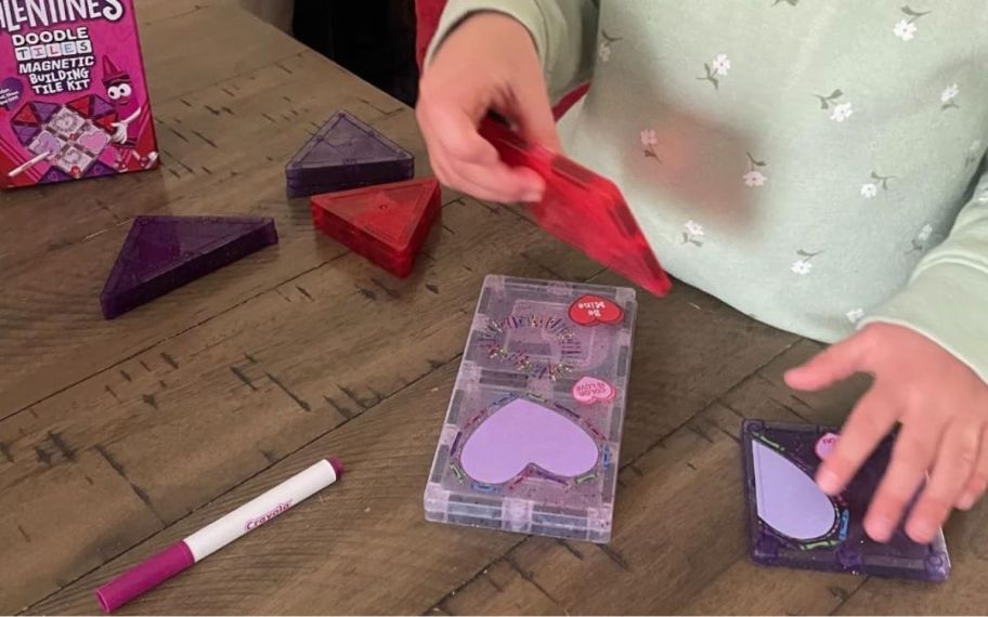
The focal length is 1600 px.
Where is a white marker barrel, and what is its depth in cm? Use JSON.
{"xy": [261, 509], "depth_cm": 65.6}
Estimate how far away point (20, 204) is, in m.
0.834
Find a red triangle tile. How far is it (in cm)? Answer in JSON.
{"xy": [583, 211], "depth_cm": 65.4}
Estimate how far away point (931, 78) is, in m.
0.726
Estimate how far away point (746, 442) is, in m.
0.693
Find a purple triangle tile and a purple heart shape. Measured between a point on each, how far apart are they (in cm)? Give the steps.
Purple triangle tile: pixel (178, 256), depth ≈ 77.8 cm
Purple heart shape: pixel (527, 444), depth ≈ 67.8 cm
Difference in the image plane ≈ 18.7 cm
Depth difference = 77.8 - 67.8 = 10.0 cm
Distance = sqrt(difference in the image plane^2 + depth difference^2) = sqrt(18.7^2 + 10.0^2) = 21.2 cm
